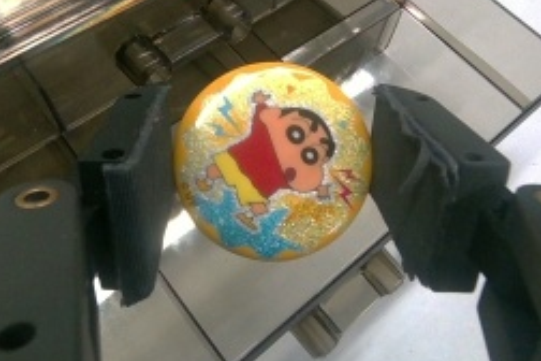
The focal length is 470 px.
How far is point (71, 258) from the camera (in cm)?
6.2
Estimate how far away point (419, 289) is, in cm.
17.3
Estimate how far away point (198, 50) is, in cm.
11.9
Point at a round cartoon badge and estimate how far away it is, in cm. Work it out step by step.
Location: (273, 160)
Endpoints: (174, 161), (370, 161)
Apparent size = 370 - 174 = 196 px
True size ≈ 4.0 cm
Depth = focal length * true size / apparent size = 470 * 4.0 / 196 = 9.6 cm
